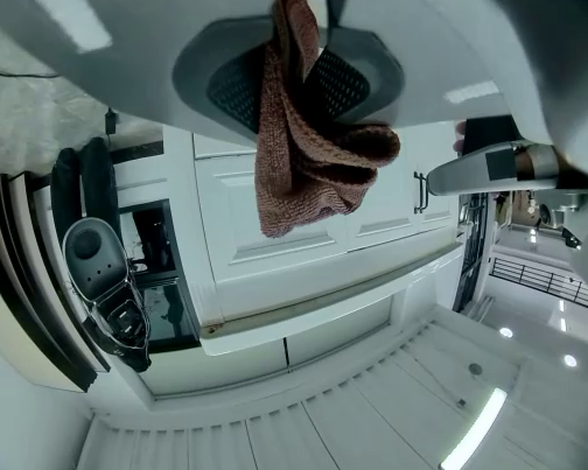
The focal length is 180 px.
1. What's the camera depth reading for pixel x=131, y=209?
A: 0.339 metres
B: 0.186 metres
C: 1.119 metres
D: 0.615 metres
C: 1.119 metres
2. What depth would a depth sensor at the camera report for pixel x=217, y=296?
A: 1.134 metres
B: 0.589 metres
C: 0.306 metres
C: 0.306 metres
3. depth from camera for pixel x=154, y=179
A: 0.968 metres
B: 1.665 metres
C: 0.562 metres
A: 0.968 metres
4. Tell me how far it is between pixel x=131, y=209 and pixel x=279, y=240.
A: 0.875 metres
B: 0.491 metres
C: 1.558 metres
C: 1.558 metres
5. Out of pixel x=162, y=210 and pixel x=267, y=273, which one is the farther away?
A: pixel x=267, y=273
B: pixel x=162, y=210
B: pixel x=162, y=210
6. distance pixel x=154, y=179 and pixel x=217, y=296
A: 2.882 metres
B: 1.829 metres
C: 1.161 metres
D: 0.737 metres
C: 1.161 metres
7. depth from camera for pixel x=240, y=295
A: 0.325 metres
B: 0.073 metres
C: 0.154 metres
A: 0.325 metres
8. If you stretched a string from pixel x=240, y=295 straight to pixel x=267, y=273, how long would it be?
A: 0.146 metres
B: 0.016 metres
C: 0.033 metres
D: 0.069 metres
D: 0.069 metres
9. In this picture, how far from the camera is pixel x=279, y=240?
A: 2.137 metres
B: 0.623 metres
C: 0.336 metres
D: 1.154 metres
C: 0.336 metres
